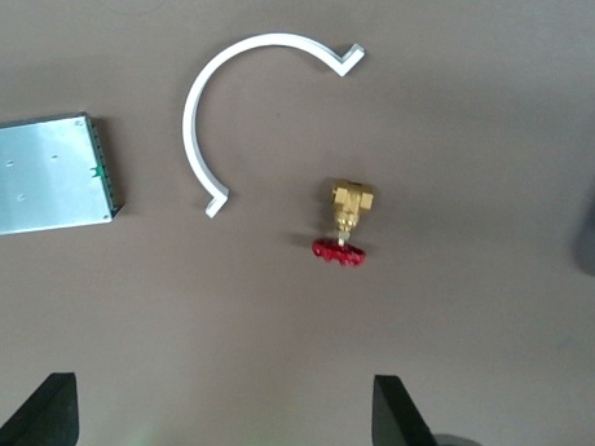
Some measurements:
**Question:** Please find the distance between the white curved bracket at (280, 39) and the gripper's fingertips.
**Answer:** 325 mm.

